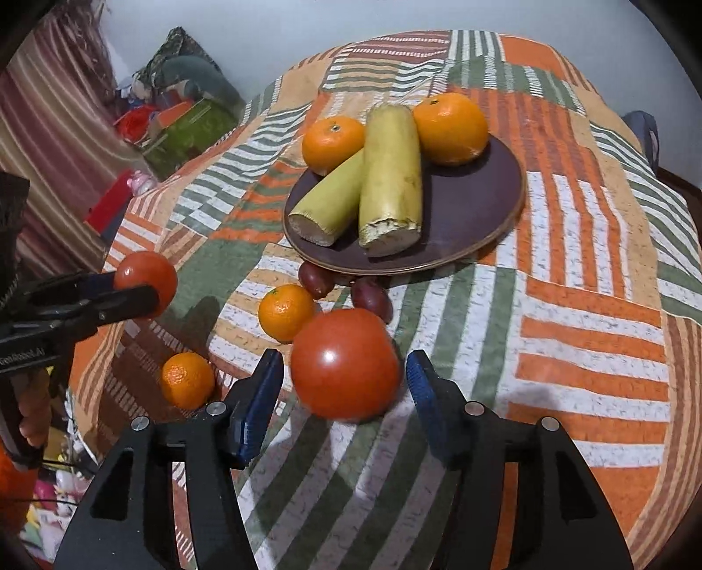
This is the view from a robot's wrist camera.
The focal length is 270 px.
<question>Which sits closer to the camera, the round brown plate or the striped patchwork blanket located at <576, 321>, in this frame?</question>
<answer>striped patchwork blanket</answer>
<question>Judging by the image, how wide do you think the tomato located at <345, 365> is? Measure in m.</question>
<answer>0.044</answer>
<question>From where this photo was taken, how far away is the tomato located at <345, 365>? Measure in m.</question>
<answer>0.096</answer>
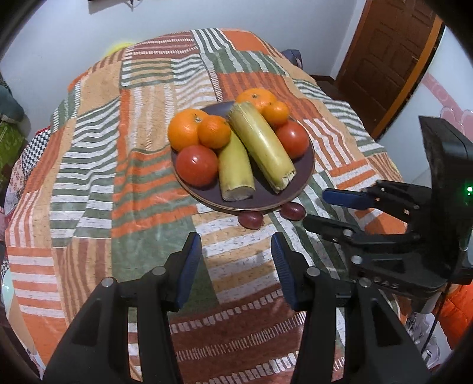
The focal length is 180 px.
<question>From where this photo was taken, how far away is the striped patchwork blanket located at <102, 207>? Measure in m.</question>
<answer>0.184</answer>
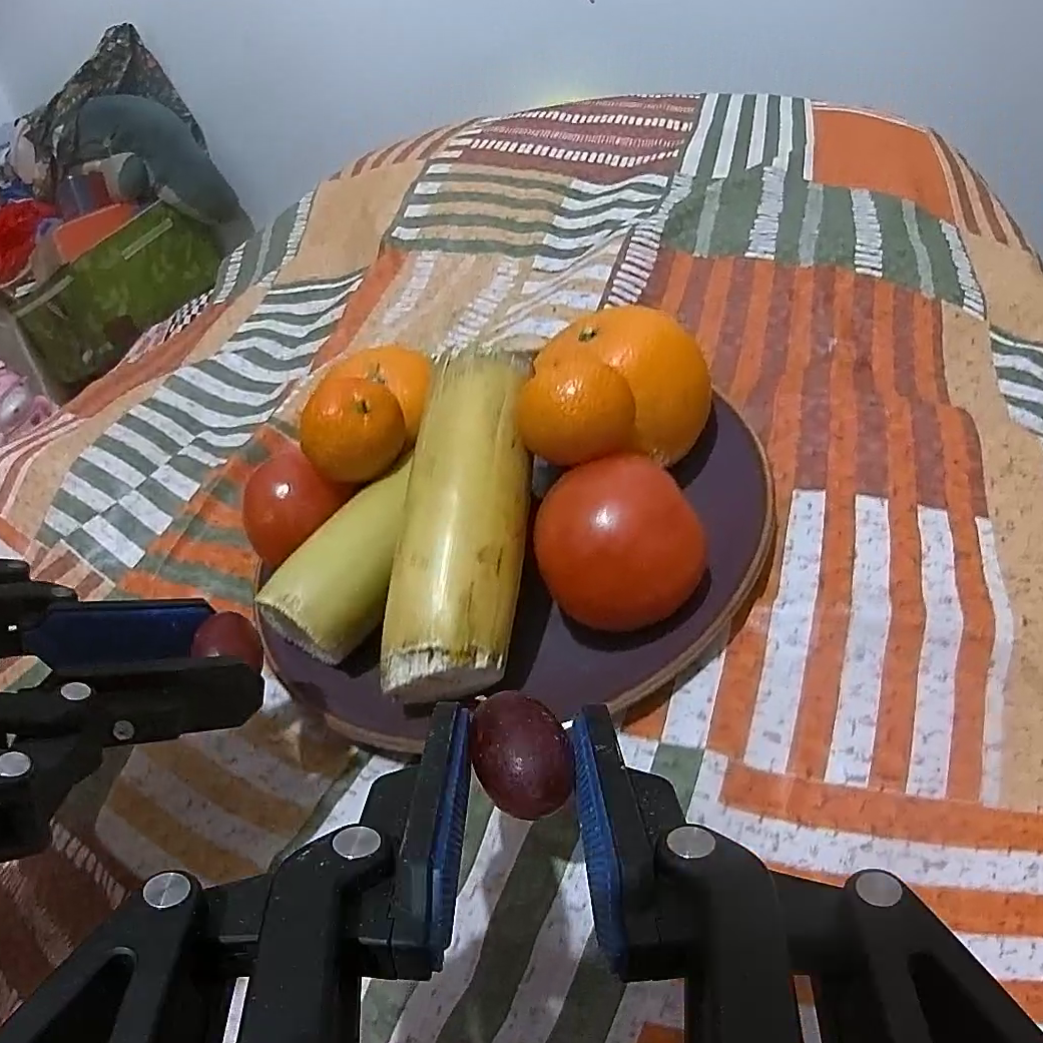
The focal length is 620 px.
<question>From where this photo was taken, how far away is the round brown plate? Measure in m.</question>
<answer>0.177</answer>
